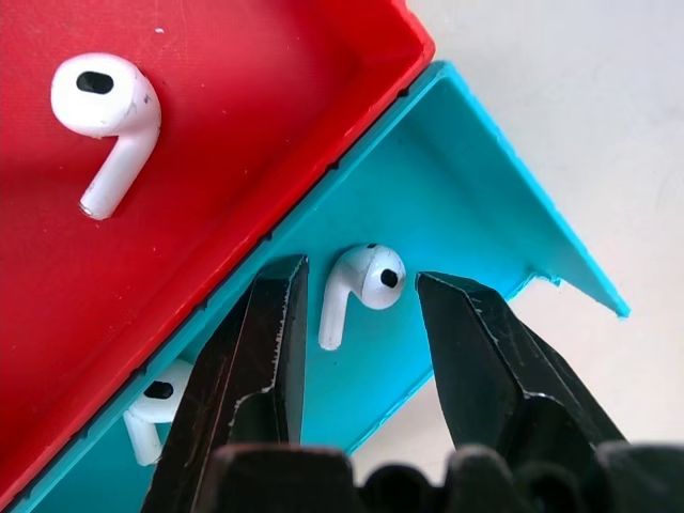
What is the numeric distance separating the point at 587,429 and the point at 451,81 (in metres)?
0.057

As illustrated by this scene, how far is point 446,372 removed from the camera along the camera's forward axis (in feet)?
0.293

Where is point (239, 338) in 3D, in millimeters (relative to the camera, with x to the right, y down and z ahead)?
(-17, 14, 74)

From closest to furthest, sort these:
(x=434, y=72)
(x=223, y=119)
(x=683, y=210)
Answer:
(x=434, y=72)
(x=223, y=119)
(x=683, y=210)

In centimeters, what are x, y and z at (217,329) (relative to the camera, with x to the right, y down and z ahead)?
(-2.2, 1.4, 7.7)

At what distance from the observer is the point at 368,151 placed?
71mm

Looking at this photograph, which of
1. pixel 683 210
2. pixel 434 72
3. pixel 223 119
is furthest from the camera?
pixel 683 210

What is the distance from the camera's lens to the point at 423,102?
0.083m

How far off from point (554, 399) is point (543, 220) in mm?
36

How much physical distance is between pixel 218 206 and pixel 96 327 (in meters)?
0.041

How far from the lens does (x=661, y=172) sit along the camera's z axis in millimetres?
124

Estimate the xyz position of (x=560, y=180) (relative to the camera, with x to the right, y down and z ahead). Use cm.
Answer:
(6.2, -2.1, 11.7)

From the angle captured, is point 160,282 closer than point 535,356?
No

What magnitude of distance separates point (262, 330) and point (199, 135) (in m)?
0.045

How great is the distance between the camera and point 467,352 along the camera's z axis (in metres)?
0.078

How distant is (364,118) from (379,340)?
0.067m

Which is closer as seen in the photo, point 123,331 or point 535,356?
point 535,356

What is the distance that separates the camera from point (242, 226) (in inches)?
3.01

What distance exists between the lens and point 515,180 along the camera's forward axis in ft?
0.255

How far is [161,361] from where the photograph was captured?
71 mm

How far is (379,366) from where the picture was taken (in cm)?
12.0

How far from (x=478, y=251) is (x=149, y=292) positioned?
85 mm
